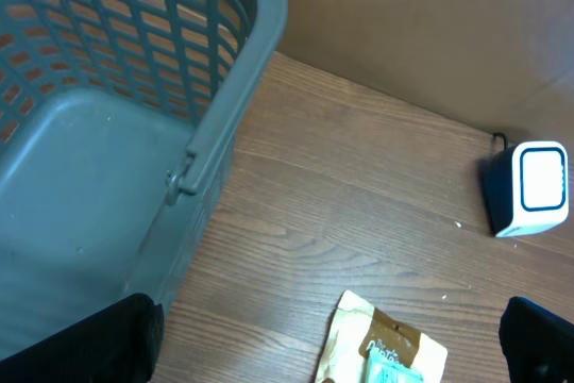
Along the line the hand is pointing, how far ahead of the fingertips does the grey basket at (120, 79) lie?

About 0.333 m.

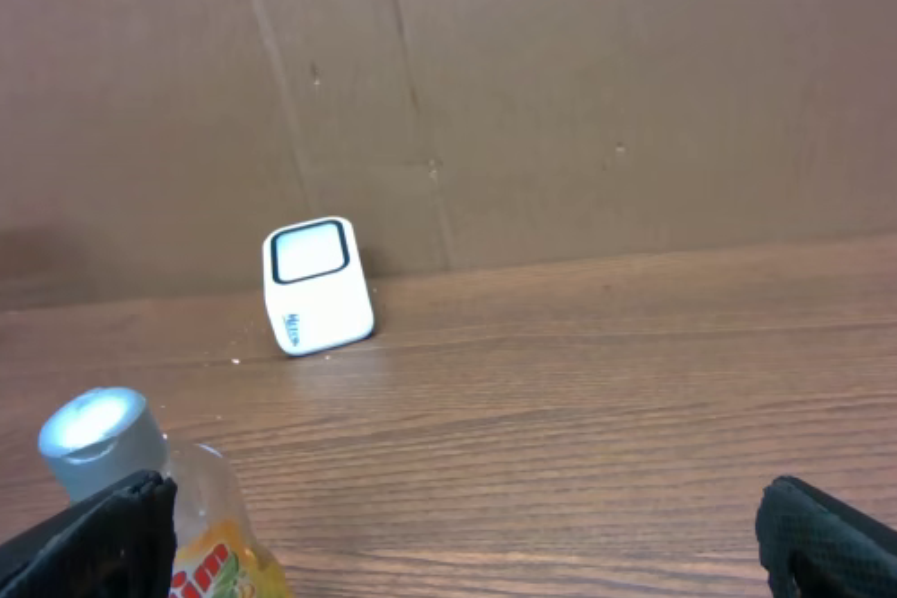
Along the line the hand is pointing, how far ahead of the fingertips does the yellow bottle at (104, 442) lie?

About 0.069 m.

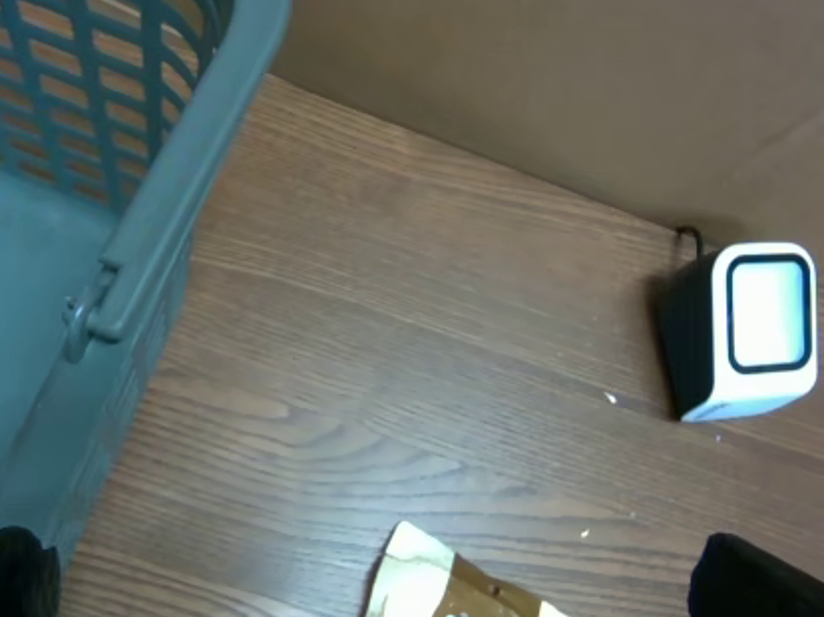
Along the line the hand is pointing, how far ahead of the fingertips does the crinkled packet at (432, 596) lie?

About 0.230 m.

